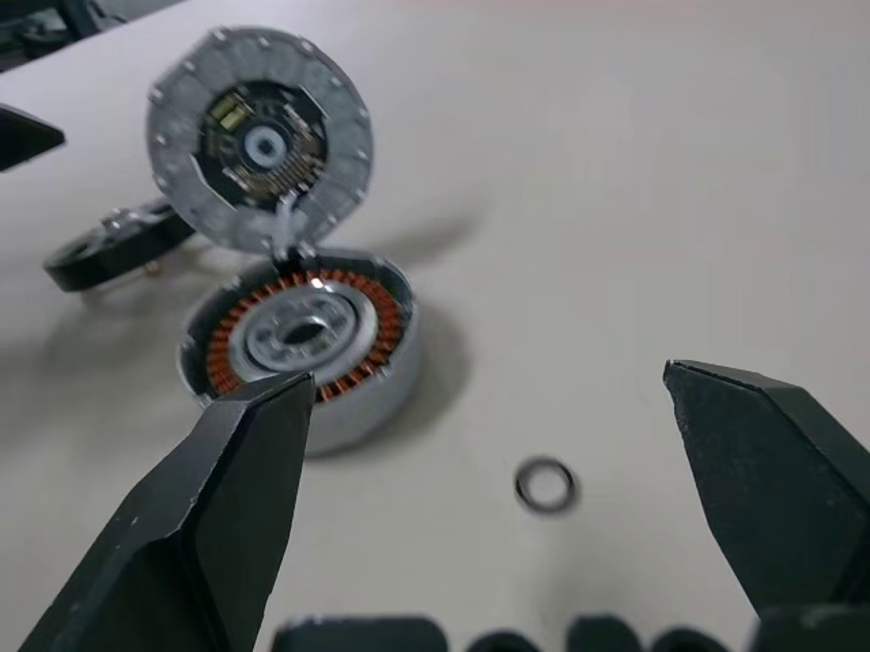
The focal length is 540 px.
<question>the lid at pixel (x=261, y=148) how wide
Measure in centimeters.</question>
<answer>Just about 9.0cm.</answer>
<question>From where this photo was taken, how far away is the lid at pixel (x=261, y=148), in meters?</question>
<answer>It's roughly 0.226m from the lens.</answer>
